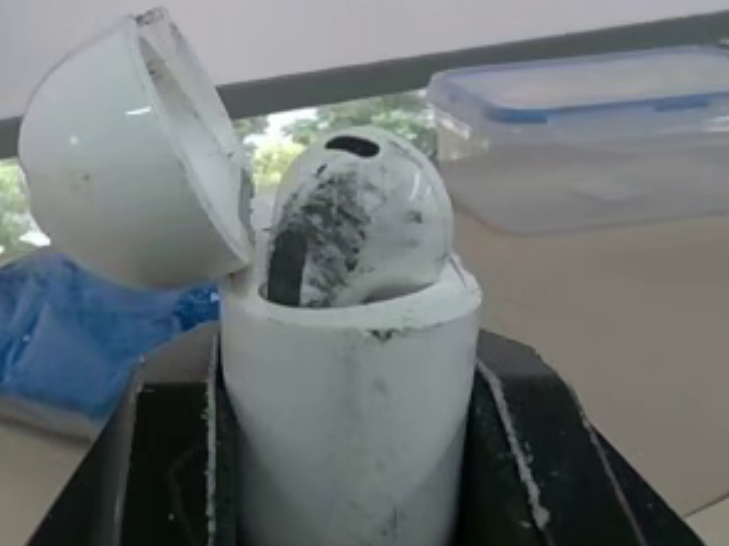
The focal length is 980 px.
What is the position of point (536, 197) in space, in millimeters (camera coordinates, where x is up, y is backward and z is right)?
(39, -526, 88)

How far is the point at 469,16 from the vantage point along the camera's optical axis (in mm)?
862

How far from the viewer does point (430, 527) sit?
0.249ft

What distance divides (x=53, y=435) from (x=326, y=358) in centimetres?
30.0

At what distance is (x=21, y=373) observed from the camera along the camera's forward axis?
32.9cm

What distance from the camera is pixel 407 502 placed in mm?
74

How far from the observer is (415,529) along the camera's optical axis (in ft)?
0.246

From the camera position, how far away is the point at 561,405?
77 mm

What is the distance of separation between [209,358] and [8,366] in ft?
0.912

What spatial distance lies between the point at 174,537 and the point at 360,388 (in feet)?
0.054

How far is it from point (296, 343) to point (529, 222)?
47.5 centimetres

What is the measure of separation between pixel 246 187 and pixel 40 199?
16mm

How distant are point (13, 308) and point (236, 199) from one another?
30.1 centimetres

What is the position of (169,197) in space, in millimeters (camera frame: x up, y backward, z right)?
(5, -66, -13)

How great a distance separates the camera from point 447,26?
85.4cm

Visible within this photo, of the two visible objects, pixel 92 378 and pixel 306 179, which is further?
pixel 92 378

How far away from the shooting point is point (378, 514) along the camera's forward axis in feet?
0.240

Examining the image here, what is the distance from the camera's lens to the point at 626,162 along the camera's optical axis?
0.527 m

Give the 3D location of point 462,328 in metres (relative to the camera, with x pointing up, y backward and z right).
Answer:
(-0.004, -0.073, 0.007)
